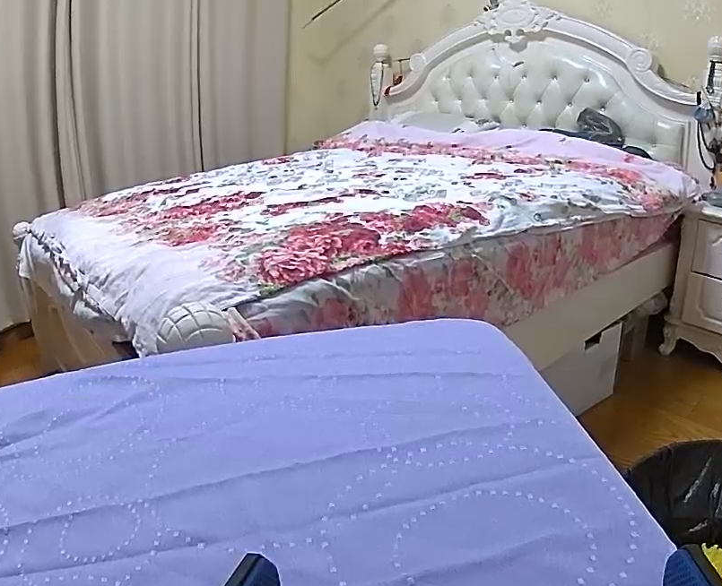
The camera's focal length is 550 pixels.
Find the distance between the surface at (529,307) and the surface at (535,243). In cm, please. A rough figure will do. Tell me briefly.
About 14 cm.

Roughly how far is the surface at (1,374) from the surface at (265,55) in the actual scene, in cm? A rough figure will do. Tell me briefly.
I get 228 cm.

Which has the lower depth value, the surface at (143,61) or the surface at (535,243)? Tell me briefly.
That would be the surface at (535,243).

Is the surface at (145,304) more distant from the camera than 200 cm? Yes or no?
No.

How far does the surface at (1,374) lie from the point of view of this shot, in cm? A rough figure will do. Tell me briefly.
Close to 220 cm.

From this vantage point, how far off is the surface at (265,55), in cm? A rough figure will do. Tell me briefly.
That's 317 cm.

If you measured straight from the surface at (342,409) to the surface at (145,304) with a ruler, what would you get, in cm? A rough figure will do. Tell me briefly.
That's roughly 40 cm.

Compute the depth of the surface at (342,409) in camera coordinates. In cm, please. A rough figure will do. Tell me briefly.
The surface at (342,409) sits about 39 cm away.

